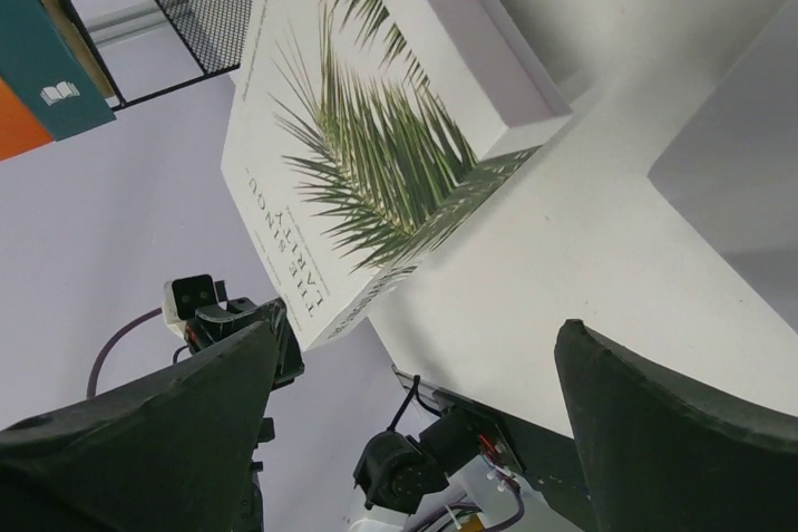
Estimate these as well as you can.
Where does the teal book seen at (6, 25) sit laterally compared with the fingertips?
left 0.219 metres
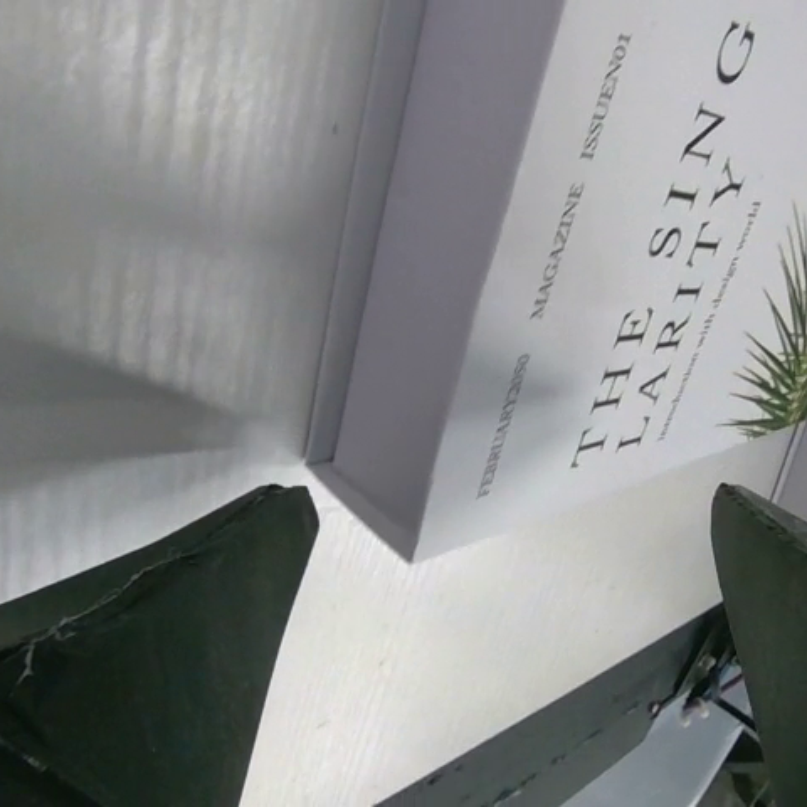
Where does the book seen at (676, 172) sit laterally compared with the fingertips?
right 0.036 metres
